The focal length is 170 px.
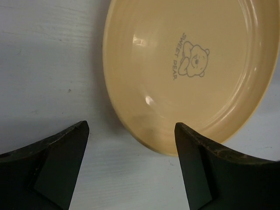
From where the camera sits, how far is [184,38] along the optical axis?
0.543 feet

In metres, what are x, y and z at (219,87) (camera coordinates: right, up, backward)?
(0.098, 0.023, -0.201)

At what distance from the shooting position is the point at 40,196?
7.9 centimetres

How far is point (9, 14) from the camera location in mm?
114

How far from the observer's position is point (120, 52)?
0.139m

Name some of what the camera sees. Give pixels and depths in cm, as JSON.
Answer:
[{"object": "orange-yellow plate", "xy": [183, 65], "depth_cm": 17.4}]

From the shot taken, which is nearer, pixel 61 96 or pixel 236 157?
pixel 236 157

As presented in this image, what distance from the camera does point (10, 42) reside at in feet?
0.386

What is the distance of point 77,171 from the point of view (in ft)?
0.412

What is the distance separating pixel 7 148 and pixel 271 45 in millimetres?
282

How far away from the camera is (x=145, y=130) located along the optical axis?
16.5 cm

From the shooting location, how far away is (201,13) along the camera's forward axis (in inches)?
6.48

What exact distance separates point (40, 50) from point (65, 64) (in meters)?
0.020

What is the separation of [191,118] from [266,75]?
106 millimetres

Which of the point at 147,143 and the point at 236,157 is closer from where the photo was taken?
the point at 236,157

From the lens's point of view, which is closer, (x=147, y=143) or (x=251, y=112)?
(x=147, y=143)

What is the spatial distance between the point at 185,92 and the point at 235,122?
0.080 metres

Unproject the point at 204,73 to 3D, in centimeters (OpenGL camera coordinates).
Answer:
(7.5, 3.6, -18.8)
